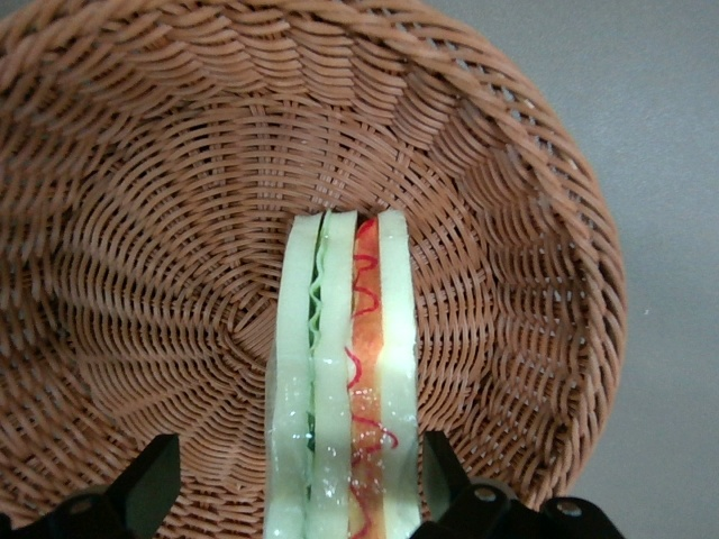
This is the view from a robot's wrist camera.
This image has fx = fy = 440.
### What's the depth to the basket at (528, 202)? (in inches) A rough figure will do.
approx. 6 in

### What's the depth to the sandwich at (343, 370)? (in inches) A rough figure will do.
approx. 6 in

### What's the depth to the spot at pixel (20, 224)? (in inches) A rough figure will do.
approx. 7 in

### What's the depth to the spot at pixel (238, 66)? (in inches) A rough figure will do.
approx. 6 in

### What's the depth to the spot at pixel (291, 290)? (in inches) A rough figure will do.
approx. 6 in

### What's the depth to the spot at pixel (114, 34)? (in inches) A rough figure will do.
approx. 6 in

